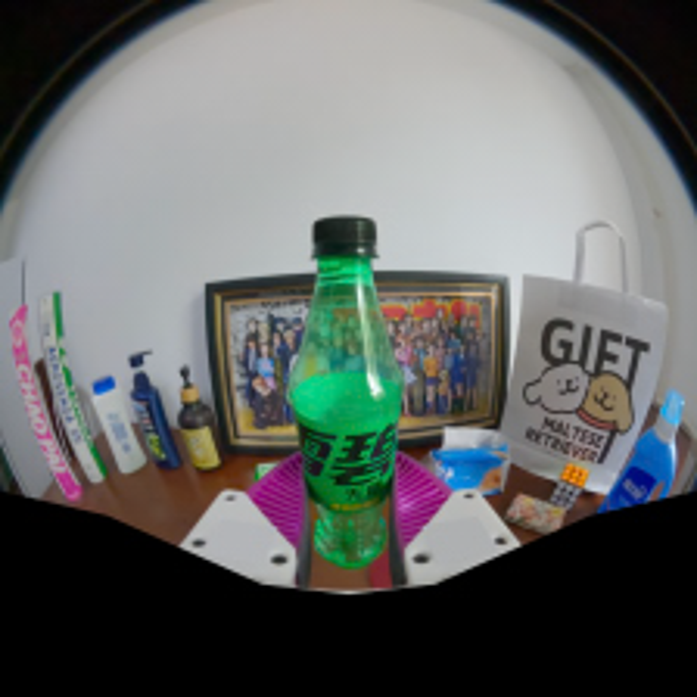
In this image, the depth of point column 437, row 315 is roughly 52.0 centimetres.
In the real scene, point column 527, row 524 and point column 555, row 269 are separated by 63.2 centimetres, point to point.
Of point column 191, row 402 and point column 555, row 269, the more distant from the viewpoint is point column 555, row 269.
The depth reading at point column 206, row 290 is 46.2 centimetres.
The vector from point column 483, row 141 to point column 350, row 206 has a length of 42.0 centimetres.
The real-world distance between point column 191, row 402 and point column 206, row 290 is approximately 21.1 centimetres.
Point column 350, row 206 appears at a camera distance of 50.7 centimetres.
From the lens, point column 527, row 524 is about 26.6 centimetres away.
